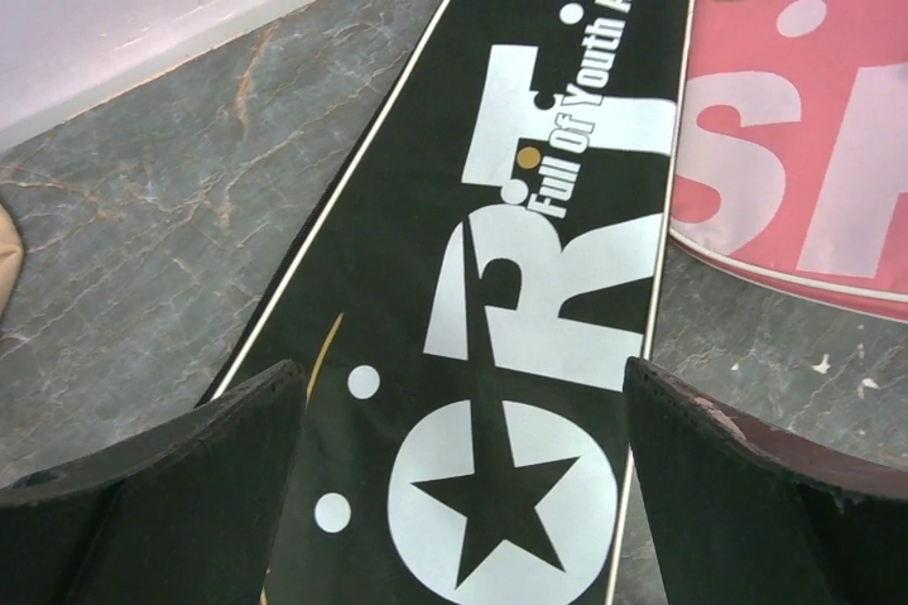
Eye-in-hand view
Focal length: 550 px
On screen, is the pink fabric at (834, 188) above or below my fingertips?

In the camera image, the pink fabric at (834, 188) is above the fingertips.

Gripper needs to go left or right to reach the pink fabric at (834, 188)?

Right!

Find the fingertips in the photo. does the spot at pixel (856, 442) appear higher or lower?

In the photo, the spot at pixel (856, 442) appears lower than the fingertips.

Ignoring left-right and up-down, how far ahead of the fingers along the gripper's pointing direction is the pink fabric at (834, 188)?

10.3 centimeters along the approach axis.

